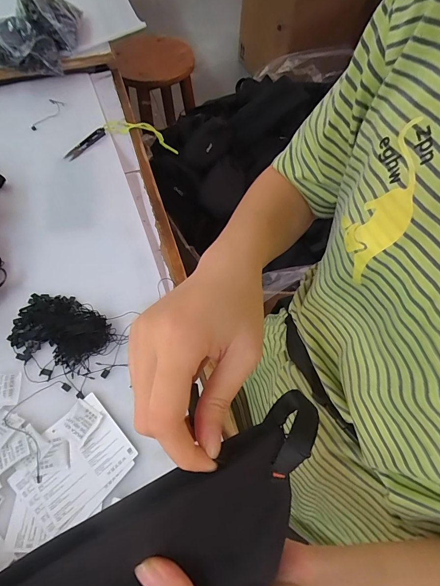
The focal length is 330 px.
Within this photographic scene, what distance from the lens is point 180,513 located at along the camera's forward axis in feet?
0.55

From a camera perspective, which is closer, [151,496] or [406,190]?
[151,496]

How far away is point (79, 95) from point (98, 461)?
0.69 m

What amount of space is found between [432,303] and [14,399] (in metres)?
0.42

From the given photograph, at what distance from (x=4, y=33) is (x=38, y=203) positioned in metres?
0.34

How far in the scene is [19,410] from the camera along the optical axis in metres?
0.36

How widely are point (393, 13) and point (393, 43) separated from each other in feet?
0.05

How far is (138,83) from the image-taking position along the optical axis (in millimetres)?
1033

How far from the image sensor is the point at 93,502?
0.32m

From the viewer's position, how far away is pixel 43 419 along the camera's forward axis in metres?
0.36

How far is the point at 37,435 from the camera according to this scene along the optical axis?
342mm

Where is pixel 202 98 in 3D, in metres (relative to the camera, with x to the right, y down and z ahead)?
(-0.118, -1.206, 2.092)

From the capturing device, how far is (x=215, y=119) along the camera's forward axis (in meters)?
0.80

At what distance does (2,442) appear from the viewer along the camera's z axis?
1.080 ft

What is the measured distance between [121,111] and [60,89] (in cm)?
13.0

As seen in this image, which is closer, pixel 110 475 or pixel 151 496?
pixel 151 496

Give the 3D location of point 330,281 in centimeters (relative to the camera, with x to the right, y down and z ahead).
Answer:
(9.0, -0.9, 27.8)

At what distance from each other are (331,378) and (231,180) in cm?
62.6

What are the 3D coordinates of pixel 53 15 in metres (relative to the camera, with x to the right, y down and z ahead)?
(-0.316, -0.524, 0.626)

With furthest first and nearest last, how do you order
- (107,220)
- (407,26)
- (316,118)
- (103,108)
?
(103,108), (107,220), (316,118), (407,26)

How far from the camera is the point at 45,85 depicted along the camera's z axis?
0.66 meters

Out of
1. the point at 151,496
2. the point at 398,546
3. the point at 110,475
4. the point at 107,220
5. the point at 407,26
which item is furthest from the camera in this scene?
the point at 107,220

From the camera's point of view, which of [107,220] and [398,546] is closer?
[398,546]
